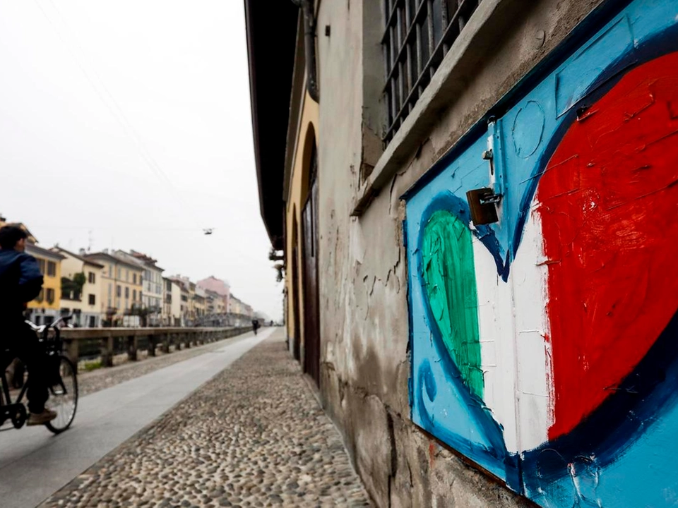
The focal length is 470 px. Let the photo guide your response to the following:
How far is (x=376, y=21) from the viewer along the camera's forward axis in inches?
121

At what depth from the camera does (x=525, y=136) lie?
3.92 ft

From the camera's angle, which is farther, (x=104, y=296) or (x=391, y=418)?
(x=104, y=296)

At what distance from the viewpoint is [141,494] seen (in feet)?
9.01

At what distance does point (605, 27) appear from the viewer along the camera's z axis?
0.94 m

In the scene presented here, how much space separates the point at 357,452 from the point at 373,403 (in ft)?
1.87

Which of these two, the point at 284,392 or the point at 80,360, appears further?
the point at 80,360

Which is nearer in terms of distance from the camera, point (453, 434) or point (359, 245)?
point (453, 434)

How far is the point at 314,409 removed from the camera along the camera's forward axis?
5258mm

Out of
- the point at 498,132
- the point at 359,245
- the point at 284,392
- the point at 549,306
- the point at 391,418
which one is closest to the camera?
the point at 549,306

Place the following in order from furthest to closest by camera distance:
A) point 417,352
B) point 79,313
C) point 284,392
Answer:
point 79,313, point 284,392, point 417,352

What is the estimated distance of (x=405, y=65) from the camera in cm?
268

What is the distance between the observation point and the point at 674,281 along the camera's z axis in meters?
0.79

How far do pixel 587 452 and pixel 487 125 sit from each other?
86 centimetres

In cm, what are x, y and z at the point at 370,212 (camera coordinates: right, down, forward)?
(18, -25, 282)

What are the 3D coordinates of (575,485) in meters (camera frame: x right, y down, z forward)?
(0.49, 0.49, 1.01)

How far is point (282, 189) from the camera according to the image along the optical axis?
14459 millimetres

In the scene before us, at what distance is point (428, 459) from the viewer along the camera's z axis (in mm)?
1836

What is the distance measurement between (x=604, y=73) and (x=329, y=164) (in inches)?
145

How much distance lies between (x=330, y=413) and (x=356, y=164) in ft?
8.39

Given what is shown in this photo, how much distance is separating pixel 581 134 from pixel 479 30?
1.56ft

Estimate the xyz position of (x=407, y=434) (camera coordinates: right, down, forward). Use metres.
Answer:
(0.30, 0.80, 2.10)

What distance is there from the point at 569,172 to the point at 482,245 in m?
0.40
